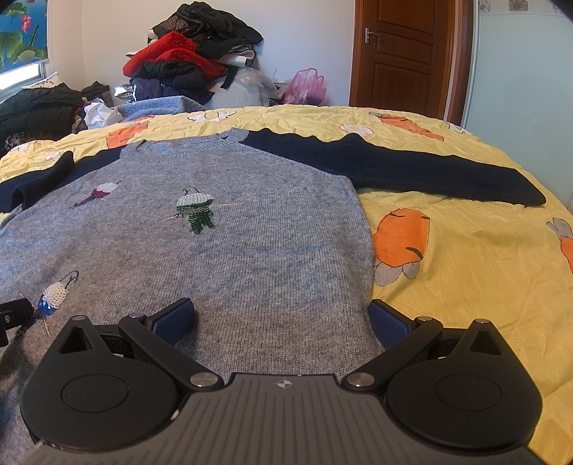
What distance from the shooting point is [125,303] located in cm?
13.7

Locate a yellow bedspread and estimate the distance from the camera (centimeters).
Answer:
[465, 268], 16.2 centimeters

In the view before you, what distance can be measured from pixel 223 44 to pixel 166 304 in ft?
6.08

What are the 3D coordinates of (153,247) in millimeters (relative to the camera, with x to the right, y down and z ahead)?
(-95, 6, 178)

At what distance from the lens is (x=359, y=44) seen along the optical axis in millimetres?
1624

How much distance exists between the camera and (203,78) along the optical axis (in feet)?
4.47

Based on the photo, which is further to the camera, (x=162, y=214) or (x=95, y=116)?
(x=95, y=116)

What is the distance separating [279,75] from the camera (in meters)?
1.87

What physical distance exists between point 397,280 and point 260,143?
265mm

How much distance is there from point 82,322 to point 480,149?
0.61 m

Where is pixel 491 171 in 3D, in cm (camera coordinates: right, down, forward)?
(31.3, -10.3, 30.2)

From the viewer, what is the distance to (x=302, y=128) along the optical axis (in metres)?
0.41

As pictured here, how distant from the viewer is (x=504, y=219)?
212 millimetres

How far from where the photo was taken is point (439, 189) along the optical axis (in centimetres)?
25.3

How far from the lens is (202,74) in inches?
53.38

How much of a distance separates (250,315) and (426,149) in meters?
0.39

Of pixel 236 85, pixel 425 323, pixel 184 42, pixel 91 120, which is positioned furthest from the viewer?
pixel 236 85
